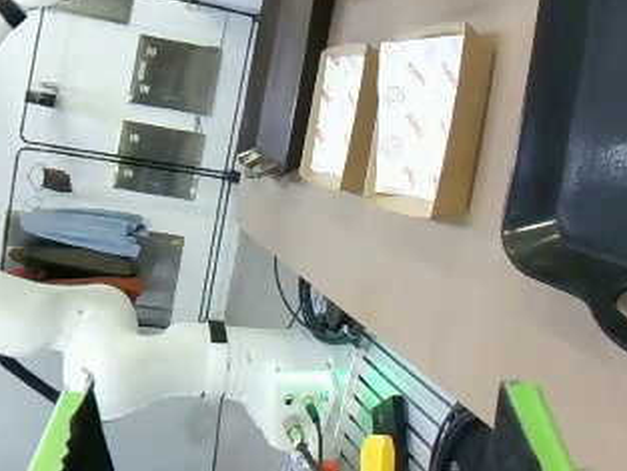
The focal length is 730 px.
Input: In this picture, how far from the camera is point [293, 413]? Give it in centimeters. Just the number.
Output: 102.8
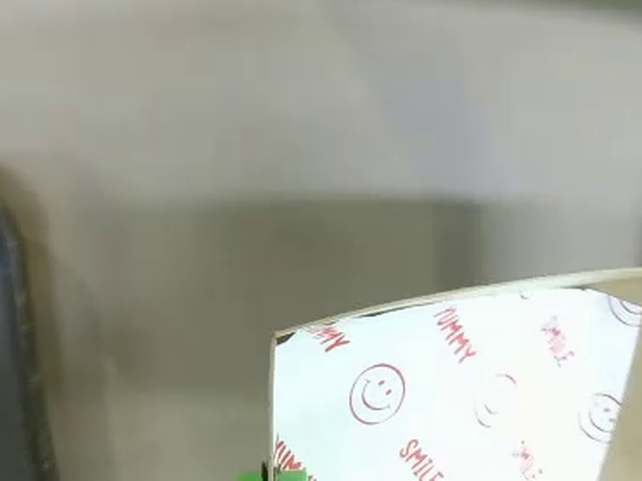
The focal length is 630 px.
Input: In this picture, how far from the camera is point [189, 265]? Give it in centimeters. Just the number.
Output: 23.6
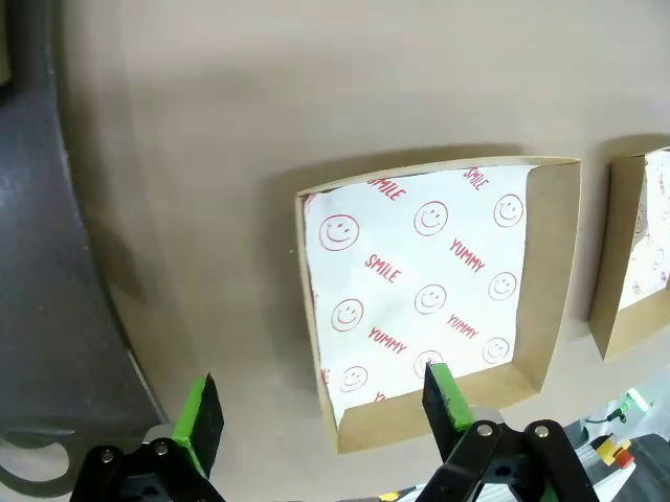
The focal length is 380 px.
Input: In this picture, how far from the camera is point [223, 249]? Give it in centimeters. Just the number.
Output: 16.9
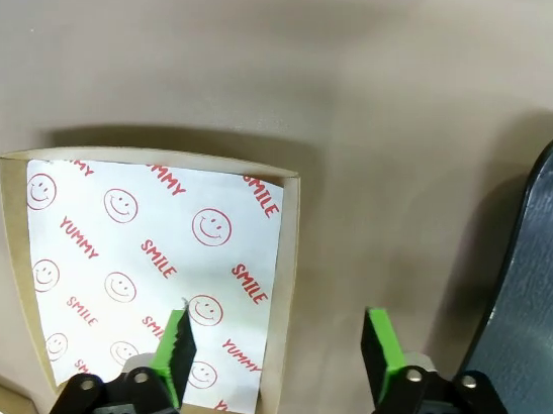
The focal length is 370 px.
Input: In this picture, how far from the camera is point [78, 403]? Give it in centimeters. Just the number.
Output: 7.7
